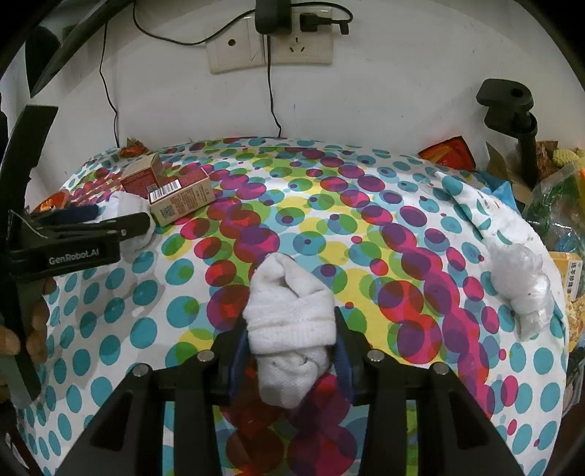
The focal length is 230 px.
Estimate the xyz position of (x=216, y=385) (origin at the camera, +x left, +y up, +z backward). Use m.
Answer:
(0.025, -0.045, -0.065)

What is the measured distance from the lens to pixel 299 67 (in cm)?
21.2

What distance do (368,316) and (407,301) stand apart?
30mm

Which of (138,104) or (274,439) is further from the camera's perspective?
(138,104)

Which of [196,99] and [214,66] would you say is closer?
[214,66]

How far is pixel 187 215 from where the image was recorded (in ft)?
0.660

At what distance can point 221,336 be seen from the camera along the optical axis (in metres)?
0.090

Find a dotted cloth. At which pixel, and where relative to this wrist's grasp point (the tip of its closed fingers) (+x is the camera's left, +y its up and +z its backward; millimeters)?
[366, 227], offset (-62, 57, -45)

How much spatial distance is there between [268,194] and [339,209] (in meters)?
0.070

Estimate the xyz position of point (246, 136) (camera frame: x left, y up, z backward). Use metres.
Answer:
(0.065, 0.181, -0.311)

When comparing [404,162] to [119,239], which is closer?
[119,239]

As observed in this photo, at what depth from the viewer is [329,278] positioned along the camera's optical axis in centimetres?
14.7

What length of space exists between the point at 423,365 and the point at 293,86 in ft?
1.057

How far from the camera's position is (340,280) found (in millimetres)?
145

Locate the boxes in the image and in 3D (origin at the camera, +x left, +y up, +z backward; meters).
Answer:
[176, 198], at (0.102, 0.049, -0.181)

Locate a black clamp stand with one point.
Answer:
(512,110)

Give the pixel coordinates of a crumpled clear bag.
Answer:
(519,286)

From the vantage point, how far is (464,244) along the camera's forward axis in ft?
0.510

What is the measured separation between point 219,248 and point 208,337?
7.2 cm

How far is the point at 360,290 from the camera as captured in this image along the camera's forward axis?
0.139m

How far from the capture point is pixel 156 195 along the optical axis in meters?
0.179
